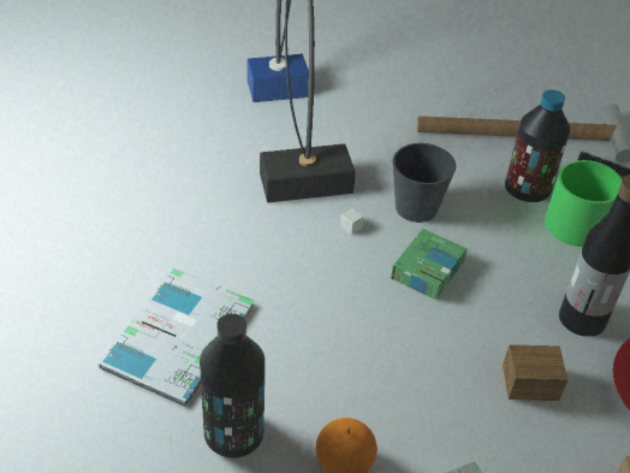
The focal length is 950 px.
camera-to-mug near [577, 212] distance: 1.3 m
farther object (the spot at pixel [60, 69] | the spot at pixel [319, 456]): the spot at pixel [60, 69]
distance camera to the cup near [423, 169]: 1.4 m
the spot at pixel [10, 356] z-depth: 1.1 m
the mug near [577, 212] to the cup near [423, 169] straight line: 0.2 m
